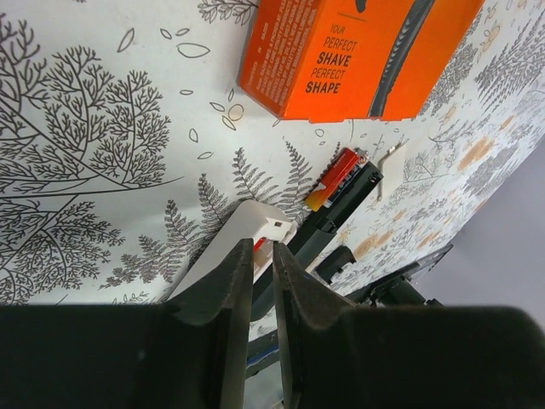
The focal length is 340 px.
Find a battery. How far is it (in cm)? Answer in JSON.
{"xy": [349, 158], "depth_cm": 19.9}
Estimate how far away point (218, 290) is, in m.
0.089
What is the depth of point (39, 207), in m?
0.108
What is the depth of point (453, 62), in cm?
21.3
